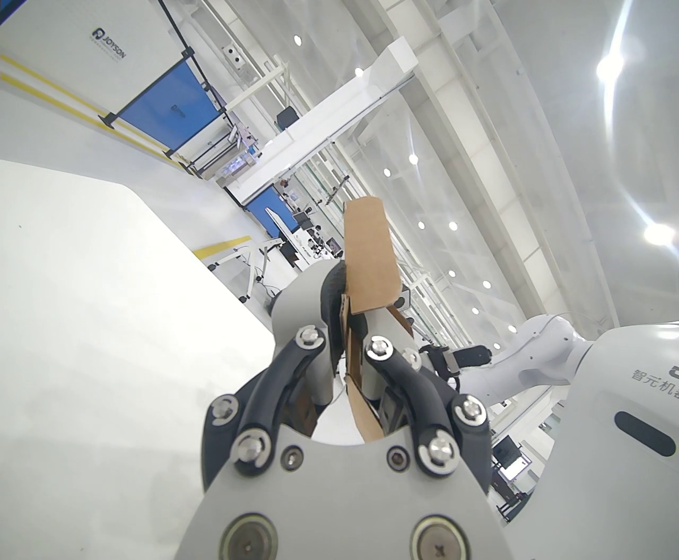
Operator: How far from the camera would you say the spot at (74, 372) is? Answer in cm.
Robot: approximately 20.5 cm
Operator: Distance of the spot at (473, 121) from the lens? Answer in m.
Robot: approximately 3.335 m
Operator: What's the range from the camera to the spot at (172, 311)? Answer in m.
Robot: approximately 0.386 m
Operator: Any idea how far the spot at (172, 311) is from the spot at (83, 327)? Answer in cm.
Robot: approximately 14.6 cm
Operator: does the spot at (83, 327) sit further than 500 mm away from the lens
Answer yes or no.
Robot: no
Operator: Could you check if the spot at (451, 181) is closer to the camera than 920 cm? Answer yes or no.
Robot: yes
